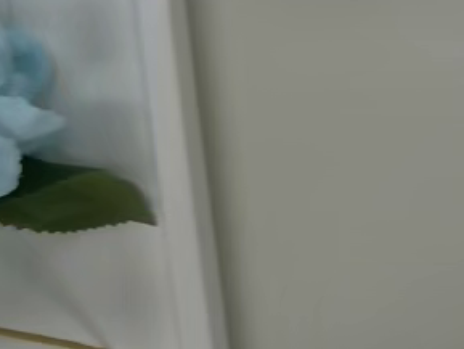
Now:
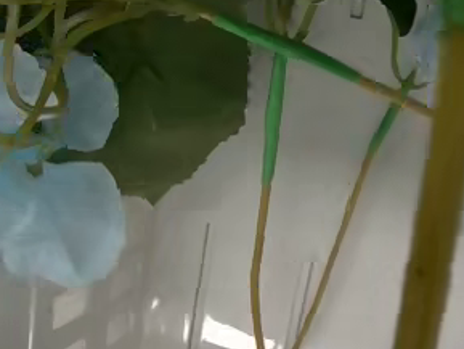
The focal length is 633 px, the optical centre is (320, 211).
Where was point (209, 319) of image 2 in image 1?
out of view
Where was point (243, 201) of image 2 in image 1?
out of view
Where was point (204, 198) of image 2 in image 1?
out of view
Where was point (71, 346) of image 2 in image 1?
out of view
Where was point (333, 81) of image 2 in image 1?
out of view
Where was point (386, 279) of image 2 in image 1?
out of view
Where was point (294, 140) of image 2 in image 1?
out of view
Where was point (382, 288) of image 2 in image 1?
out of view
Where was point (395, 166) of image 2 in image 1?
out of view
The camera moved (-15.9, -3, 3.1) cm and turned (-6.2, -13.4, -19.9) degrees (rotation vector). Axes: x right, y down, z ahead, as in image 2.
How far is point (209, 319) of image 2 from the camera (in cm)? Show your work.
Same point in image 1: out of view, so can't triangulate
Depth by eye ~ 30.3 cm
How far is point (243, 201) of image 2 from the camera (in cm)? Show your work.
Same point in image 1: out of view, so can't triangulate
Depth by eye ~ 28.9 cm
